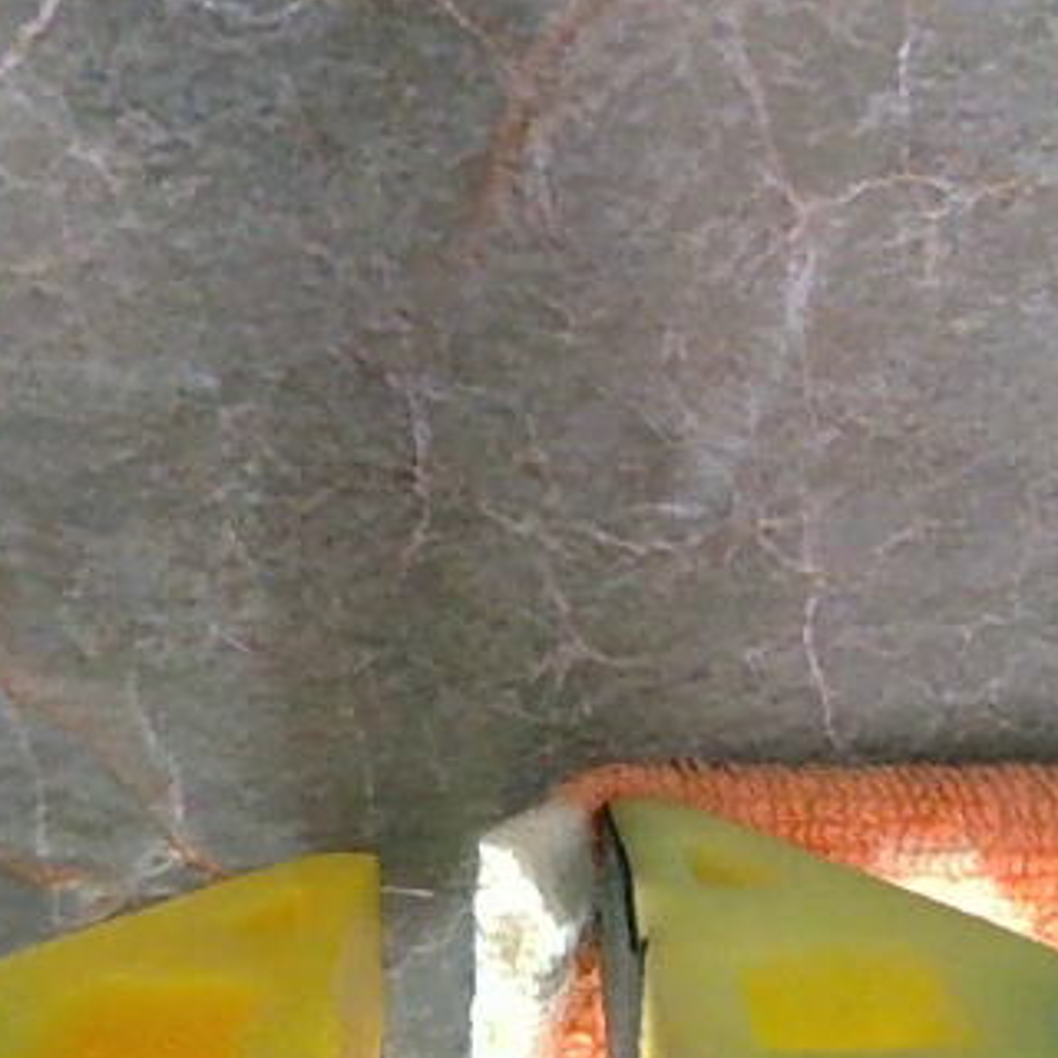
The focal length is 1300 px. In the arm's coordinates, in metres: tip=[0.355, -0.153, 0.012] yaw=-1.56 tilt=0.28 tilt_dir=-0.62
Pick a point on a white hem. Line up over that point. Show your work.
White hem: at (537, 917)
Going straight down, the gripper lands at: (486, 871)
Offset right in the image ≈ 0.003 m
Offset up in the image ≈ -0.002 m
Image right, in the arm's axes = (cos(yaw), sin(yaw)) = (cos(-1.56), sin(-1.56)) = (0.011, -1.000)
Image up, in the arm's axes = (-sin(yaw), cos(yaw)) = (1.000, 0.011)
Move = offset right * image right + offset up * image up = 0.003 * (0.011, -1.000) + (-0.002) * (1.000, 0.011) = (-0.002, -0.003) m
Target = tip + move = (0.355, -0.153) + (-0.002, -0.003) = (0.353, -0.156) m
Length of the move = sqrt((-0.002)^2 + (-0.003)^2) = 0.004 m
Lined up before moving (within 0.02 m)? 0.004 < 0.02, so yes
